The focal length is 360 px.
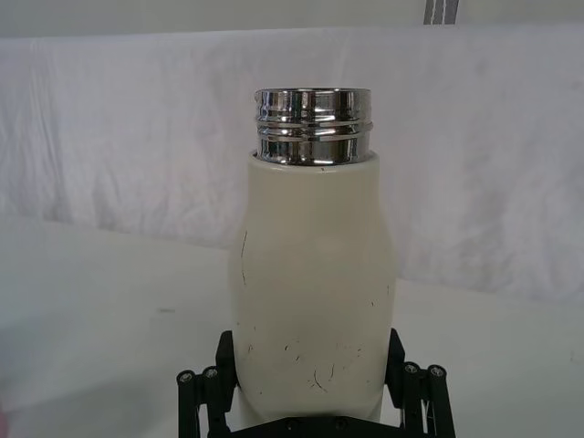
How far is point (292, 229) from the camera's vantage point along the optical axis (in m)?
0.120

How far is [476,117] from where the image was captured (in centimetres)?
44.0

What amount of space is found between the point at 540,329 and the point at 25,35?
121.9 cm

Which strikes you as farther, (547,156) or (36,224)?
(36,224)

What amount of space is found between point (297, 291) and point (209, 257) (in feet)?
1.337

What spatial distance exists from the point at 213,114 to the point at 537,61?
423mm

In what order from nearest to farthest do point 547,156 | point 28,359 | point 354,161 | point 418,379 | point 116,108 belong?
point 354,161
point 418,379
point 28,359
point 547,156
point 116,108

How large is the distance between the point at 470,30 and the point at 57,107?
66.2cm

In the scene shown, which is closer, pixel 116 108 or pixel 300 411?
pixel 300 411

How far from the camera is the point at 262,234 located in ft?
0.413

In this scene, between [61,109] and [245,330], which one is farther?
[61,109]

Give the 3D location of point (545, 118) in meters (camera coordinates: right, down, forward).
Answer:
(0.294, -0.126, 0.419)

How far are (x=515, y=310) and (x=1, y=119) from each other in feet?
2.960

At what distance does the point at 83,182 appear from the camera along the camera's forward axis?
2.175 ft

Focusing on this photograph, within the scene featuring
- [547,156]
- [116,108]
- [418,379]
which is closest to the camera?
[418,379]

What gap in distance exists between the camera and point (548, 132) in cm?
42.3

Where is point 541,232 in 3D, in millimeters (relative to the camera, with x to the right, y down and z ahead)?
(316, 10, 457)

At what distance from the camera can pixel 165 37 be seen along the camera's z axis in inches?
21.10

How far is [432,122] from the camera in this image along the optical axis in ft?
1.496

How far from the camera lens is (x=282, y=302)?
0.128m

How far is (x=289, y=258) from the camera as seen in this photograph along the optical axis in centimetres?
12.2

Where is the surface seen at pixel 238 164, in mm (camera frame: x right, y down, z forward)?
(-87, -93, 555)

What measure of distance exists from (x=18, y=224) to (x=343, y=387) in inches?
27.58
